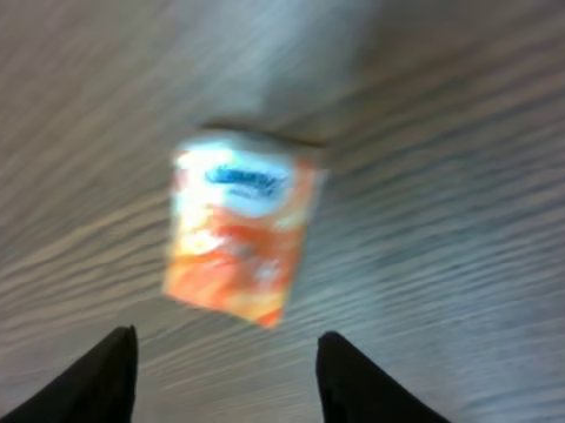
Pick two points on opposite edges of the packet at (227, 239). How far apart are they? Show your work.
Actual size: about 7.6 cm
Edges: (207, 308), (259, 131)
Size in the image = sqrt((259 - 207)^2 + (308 - 131)^2) = 184 px
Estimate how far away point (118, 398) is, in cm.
8.1
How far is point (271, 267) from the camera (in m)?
0.148
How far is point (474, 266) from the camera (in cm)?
15.7
